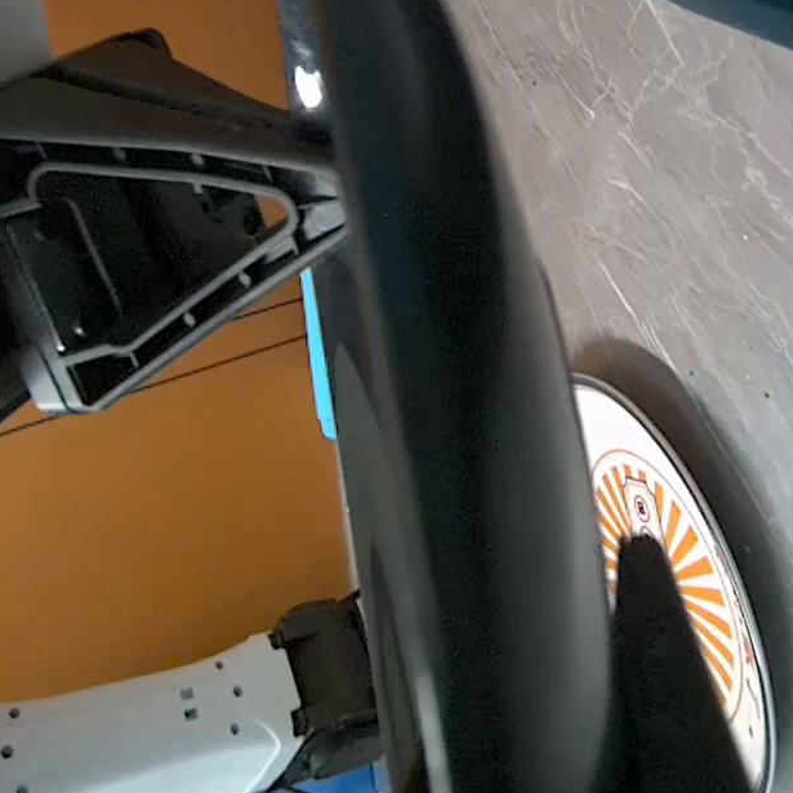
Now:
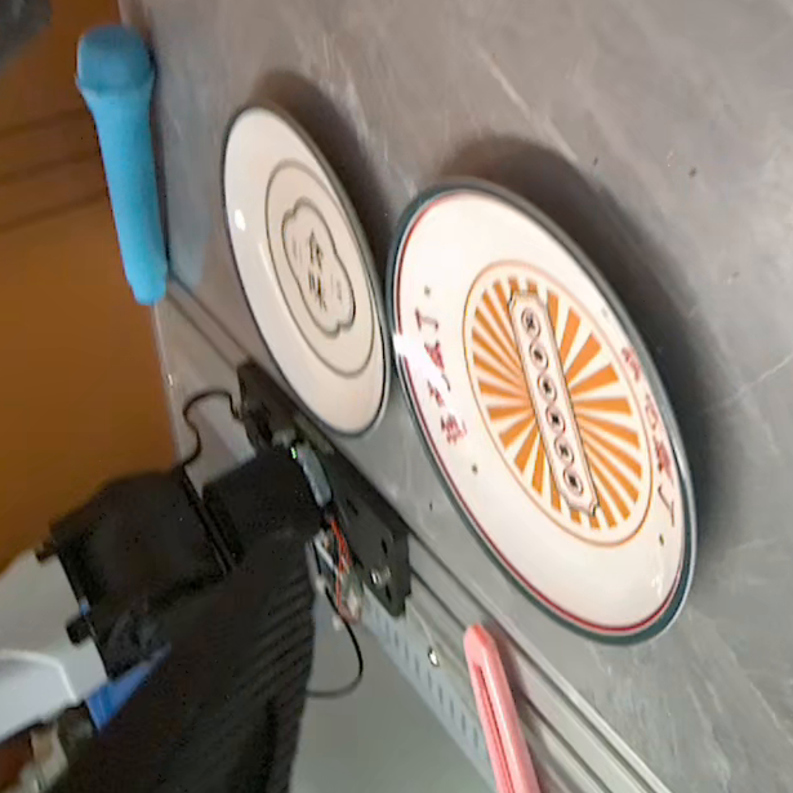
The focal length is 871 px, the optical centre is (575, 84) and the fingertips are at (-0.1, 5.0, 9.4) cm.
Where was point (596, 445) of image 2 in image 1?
[696, 629]
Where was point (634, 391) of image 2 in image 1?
[724, 586]
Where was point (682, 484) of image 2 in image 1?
[762, 680]
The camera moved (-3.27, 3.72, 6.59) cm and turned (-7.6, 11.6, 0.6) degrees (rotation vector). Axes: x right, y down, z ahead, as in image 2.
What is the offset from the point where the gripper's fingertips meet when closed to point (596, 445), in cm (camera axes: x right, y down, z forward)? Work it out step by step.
Match in image 1: (696, 629)
Lens distortion: small
With the camera's turn undone = (696, 629) rotated by (7.6, -11.6, -0.6) degrees = (521, 476)
Disparity in x = 521 - 596 = -75 px
Pixels from centre = 521 - 575 = -54 px
Depth = (focal length * move right - pixels from centre * move ahead) / disparity = (871 * (-3.27) - (-54) * 6.59) / (-75) = (-2848.17 - (-355.86)) / (-75) = -2492.31 / (-75) = 33.2 cm
Right of the camera ~ 0.8 cm
Down from the camera ~ 12.9 cm
From the fingertips = (right, down, depth) - fingertips = (0.8, 12.9, 33.2) - (-0.1, 5.0, 9.4) = (0.9, 7.9, 23.8) cm
Between the fingers? no
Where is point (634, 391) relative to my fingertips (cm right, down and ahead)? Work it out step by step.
Match in image 1: (724, 586)
Lens distortion: small
With the camera's turn undone = (724, 586) rotated by (7.6, -11.6, -0.6) degrees = (547, 436)
Disparity in x = 547 - 634 = -87 px
Pixels from centre = 547 - 575 = -28 px
Depth = (focal length * move right - pixels from centre * move ahead) / disparity = (871 * (-3.27) - (-28) * 6.59) / (-87) = (-2848.17 - (-184.52)) / (-87) = -2663.65 / (-87) = 30.6 cm
Right of the camera ~ 2.1 cm
Down from the camera ~ 10.1 cm
From the fingertips = (right, down, depth) - fingertips = (2.1, 10.1, 30.6) - (-0.1, 5.0, 9.4) = (2.2, 5.1, 21.2) cm
Between the fingers? no
